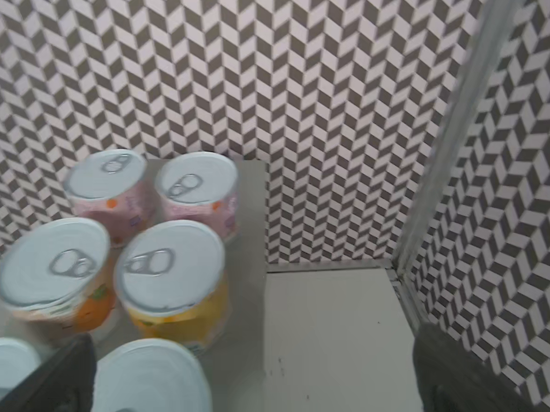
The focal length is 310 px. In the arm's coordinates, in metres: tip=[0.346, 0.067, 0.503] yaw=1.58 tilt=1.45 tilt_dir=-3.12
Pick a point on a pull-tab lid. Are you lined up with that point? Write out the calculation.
Pull-tab lid: pixel (170, 265)
Spot straight below the gripper: below the image
Offset right in the image ≈ -0.051 m
Offset up in the image ≈ 0.097 m
Image right, in the arm's axes = (cos(yaw), sin(yaw)) = (cos(1.58), sin(1.58)) = (-0.009, 1.000)
Image up, in the arm's axes = (-sin(yaw), cos(yaw)) = (-1.000, -0.009)
Move = offset right × image right + offset up × image up = -0.051 × (-0.009, 1.000) + 0.097 × (-1.000, -0.009) = (-0.097, -0.052) m
Goal = tip + move = (0.346, 0.067) + (-0.097, -0.052) = (0.249, 0.015) m
Length of the move = √((-0.097)² + (-0.052)²) = 0.110 m
Lined up (within 0.02 m)? 0.110 ≥ 0.02, so no
